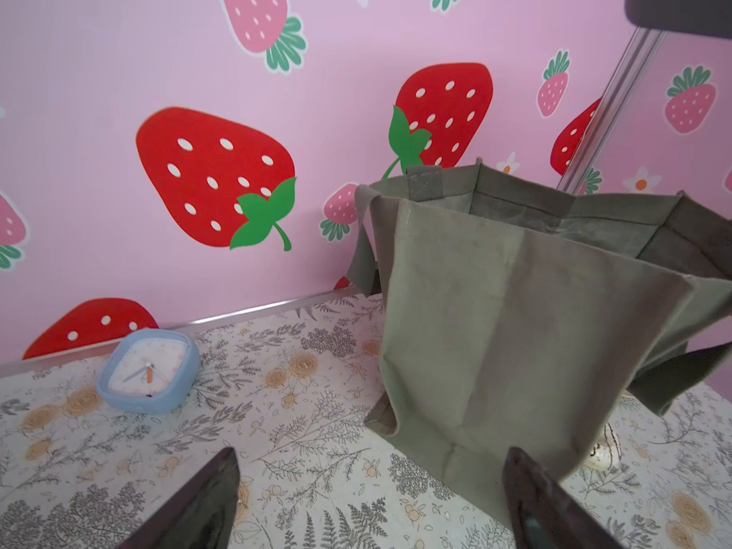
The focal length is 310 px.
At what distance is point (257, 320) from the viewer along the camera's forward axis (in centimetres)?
49.6

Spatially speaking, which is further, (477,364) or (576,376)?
(477,364)

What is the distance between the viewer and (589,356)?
211 mm

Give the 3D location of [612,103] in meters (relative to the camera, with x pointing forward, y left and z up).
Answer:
(0.591, -0.479, 0.310)

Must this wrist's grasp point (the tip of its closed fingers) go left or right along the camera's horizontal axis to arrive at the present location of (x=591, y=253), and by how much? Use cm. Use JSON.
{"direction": "right", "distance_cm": 14.2}

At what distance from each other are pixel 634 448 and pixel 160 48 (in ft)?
2.31

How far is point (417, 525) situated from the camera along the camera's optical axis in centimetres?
31.0

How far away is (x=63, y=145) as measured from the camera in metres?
0.32

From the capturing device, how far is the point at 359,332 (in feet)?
1.62

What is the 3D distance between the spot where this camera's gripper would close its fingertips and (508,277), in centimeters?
18.4

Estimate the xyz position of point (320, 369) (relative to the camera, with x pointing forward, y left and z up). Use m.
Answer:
(0.439, 0.065, -0.128)

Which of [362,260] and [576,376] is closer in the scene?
[576,376]

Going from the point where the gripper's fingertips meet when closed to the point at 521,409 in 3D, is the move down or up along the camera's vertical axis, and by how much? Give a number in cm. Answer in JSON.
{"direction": "down", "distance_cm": 5.6}

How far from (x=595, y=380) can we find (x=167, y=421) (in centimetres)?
44.1

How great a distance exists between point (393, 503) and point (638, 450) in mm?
340

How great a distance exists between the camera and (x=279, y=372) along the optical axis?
431 mm

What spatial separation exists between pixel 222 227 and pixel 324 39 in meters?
0.26

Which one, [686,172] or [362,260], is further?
[686,172]

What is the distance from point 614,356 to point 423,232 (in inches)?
6.13

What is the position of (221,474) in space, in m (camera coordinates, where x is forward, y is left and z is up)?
(0.082, 0.039, -0.050)

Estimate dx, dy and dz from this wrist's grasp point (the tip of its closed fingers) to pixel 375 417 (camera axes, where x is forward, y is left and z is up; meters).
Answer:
(0.294, -0.009, -0.118)

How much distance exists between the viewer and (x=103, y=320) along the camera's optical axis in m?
0.44

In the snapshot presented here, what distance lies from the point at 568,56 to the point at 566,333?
518 mm

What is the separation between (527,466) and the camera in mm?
78

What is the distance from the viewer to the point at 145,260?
0.42 meters

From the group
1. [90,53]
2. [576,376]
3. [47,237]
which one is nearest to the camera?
[576,376]

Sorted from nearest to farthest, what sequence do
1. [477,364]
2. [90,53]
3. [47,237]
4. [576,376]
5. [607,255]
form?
[607,255] → [576,376] → [477,364] → [90,53] → [47,237]
